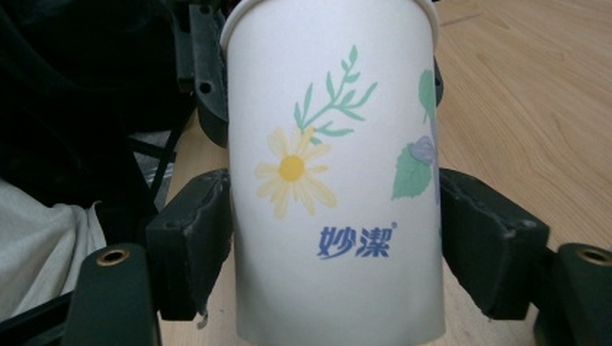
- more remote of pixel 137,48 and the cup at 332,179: Pixel 137,48.
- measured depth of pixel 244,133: 8.3 cm.
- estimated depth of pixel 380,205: 7.3 cm.
